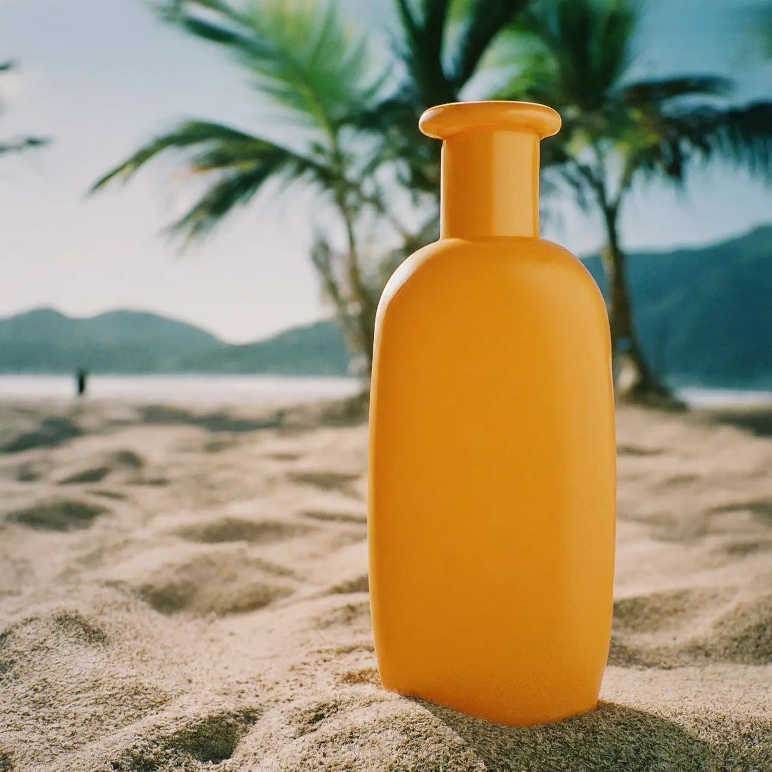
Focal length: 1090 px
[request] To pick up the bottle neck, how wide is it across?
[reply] roughly 30 mm
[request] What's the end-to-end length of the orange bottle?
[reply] roughly 182 mm
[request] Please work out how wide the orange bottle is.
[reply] roughly 70 mm
